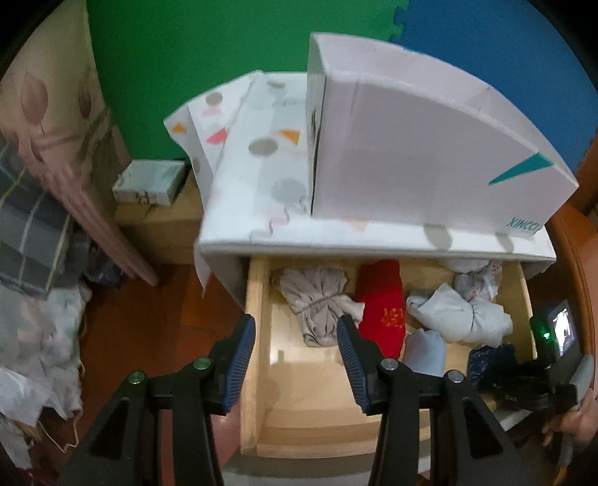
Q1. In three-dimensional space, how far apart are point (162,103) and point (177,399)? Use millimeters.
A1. 575mm.

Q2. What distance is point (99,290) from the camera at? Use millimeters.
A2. 591mm.

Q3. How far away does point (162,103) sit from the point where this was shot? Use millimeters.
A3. 374mm.

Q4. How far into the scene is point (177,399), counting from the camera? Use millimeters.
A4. 54mm.

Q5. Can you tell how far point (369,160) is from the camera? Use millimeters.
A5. 135mm.

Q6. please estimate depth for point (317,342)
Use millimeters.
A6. 243mm.

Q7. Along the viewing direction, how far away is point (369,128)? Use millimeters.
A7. 118mm.

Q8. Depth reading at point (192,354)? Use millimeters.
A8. 526mm.

